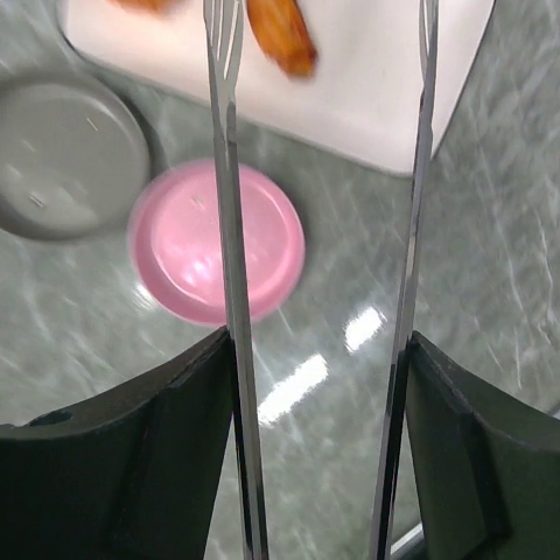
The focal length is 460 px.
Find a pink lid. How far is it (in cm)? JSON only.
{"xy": [173, 226], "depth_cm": 31.4}
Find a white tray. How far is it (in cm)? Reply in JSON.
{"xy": [357, 110], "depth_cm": 31.1}
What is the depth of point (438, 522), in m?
0.095
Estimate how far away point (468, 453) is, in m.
0.073
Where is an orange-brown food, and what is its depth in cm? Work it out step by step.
Pixel: (279, 29)
Opposite edges: (259, 45), (306, 27)
Size in pixels = √((306 - 259)² + (45 - 27)²) = 50 px
Actual size ≈ 3.2 cm
Depth = focal length · actual size / size in pixels = 460 · 3.2 / 50 = 29.4 cm
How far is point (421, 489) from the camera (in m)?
0.113
